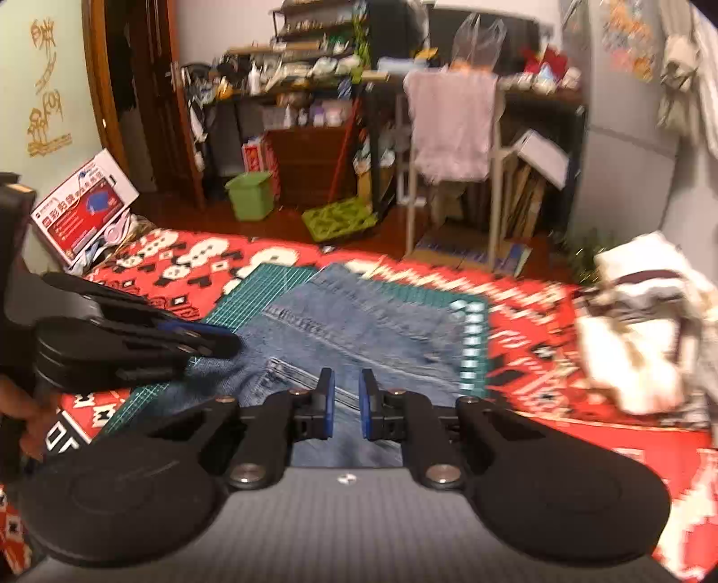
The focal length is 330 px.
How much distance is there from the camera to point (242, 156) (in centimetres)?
226.6

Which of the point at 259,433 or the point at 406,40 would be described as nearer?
the point at 259,433

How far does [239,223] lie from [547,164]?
1.65 m

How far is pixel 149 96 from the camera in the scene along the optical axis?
1981mm

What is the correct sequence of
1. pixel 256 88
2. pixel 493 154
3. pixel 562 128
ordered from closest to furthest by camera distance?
pixel 493 154
pixel 562 128
pixel 256 88

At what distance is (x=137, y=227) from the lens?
1.40m

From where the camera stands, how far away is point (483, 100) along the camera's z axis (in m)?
0.83

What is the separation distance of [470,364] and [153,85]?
2881 millimetres

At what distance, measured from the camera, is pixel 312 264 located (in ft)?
1.47

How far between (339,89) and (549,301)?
4.954 ft

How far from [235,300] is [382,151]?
1413mm

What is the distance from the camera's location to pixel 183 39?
1.74 m

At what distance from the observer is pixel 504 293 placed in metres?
0.37

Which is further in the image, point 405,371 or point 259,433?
point 405,371

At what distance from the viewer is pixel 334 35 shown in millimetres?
1484

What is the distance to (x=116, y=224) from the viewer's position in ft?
4.33

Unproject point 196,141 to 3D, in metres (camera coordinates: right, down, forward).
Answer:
(-0.921, -0.955, 1.757)

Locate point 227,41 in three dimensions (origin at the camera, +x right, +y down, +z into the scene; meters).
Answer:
(-0.814, -1.755, 1.704)

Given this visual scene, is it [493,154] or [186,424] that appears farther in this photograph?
[493,154]

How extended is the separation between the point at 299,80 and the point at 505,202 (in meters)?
1.18

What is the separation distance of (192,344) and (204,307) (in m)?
0.21

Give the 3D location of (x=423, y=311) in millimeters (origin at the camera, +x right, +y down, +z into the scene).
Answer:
(72, 15, 301)

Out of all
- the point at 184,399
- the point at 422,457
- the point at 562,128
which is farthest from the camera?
the point at 562,128
